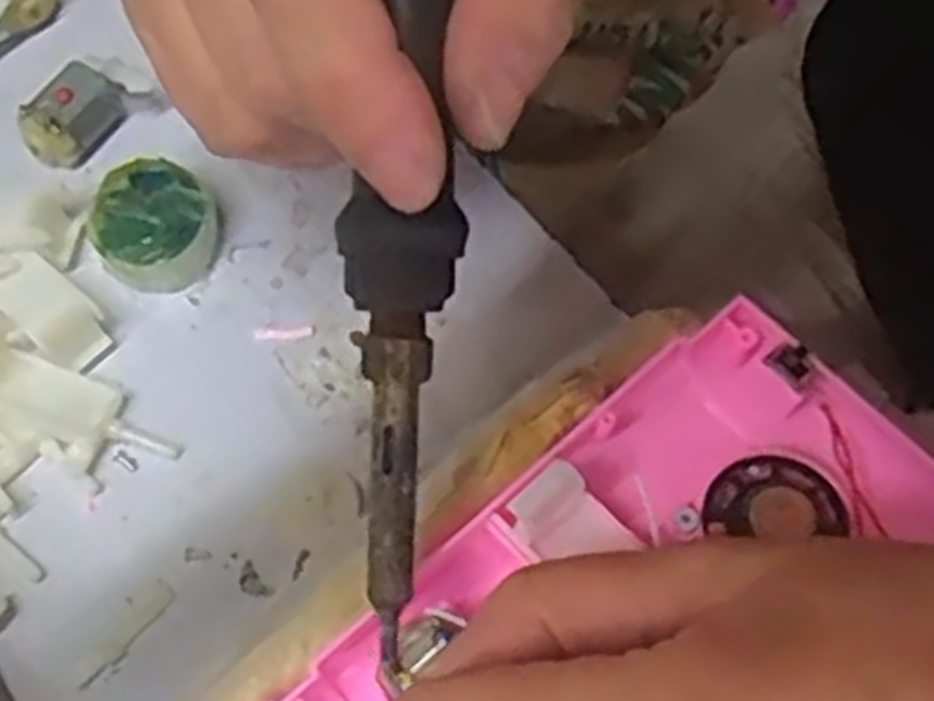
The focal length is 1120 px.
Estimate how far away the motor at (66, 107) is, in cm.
31.6
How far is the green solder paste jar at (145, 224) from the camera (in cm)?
29.9
